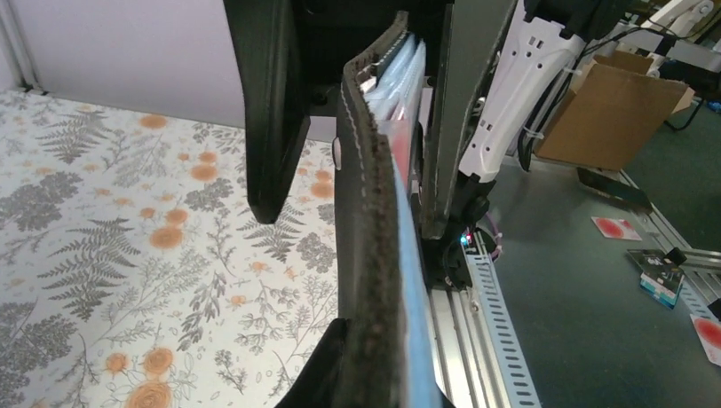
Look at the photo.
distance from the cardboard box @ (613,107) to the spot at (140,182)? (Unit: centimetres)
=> 91.9 centimeters
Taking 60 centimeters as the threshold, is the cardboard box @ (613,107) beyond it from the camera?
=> yes
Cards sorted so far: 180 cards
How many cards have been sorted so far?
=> 180 cards
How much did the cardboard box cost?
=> I can't tell its price from the photo.
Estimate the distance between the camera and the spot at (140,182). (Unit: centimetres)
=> 58.1 centimeters
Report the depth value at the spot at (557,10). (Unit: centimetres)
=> 41.5 centimeters
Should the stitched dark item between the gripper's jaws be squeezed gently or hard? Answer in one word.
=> Gently
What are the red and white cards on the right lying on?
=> The dark grey surface
